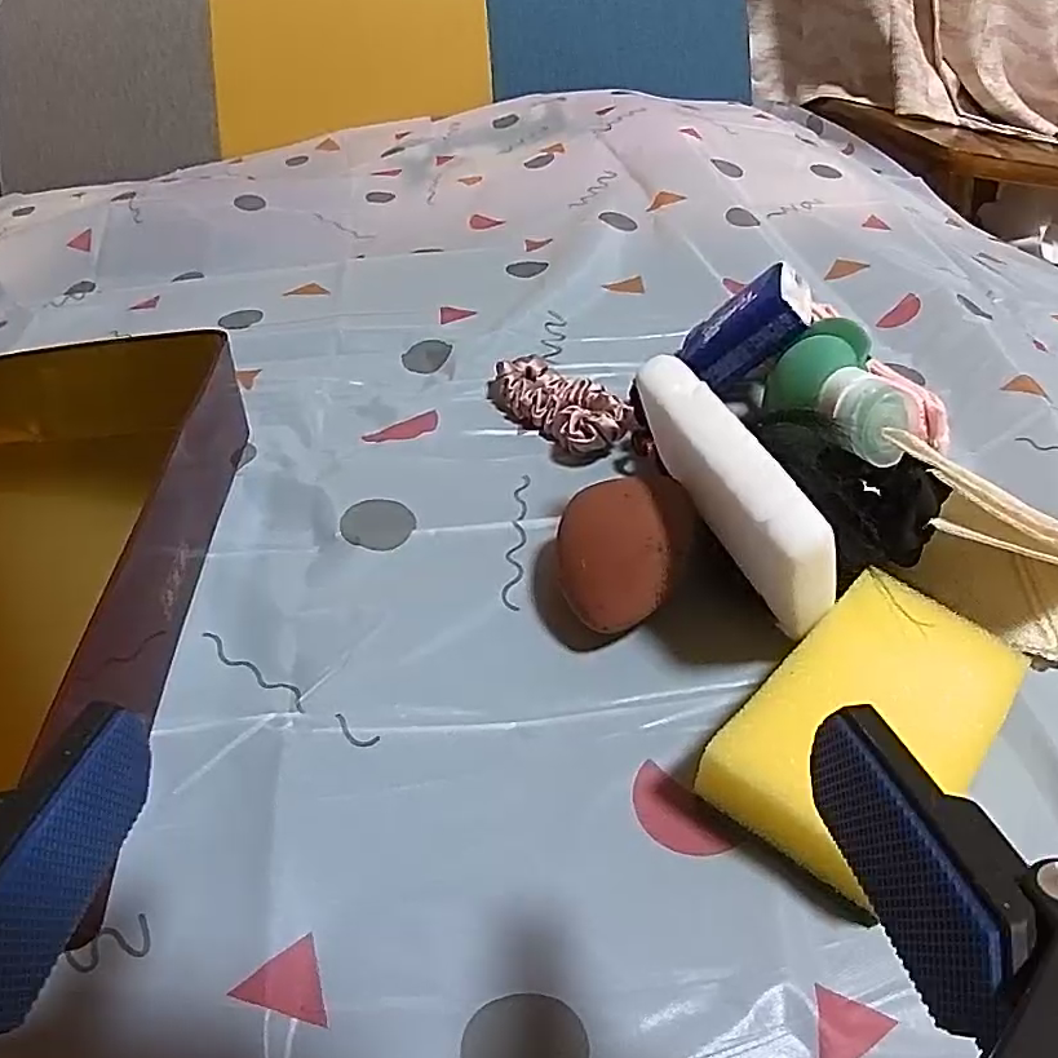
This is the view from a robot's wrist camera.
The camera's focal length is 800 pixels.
nearer item, the brown egg-shaped sponge @ <615, 562> vs the yellow rectangular sponge @ <881, 656>: yellow rectangular sponge
proximity winner the desk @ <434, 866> vs the white foam block: desk
the brown egg-shaped sponge @ <615, 562> - width (inches): 1.7
